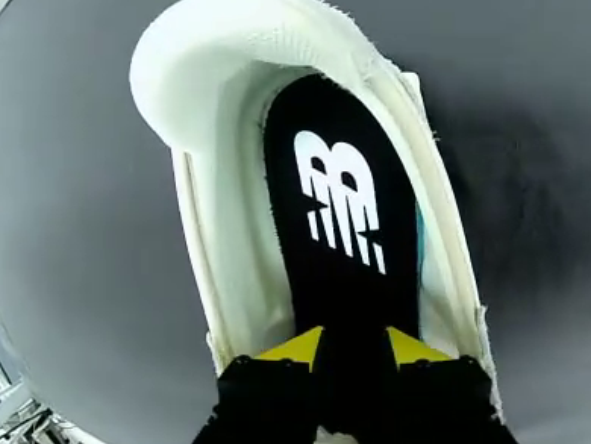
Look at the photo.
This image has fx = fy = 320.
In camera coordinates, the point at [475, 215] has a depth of 15 cm.
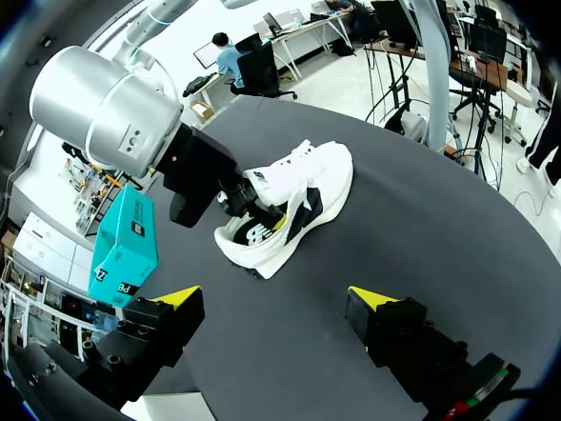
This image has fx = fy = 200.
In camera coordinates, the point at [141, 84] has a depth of 13 cm.
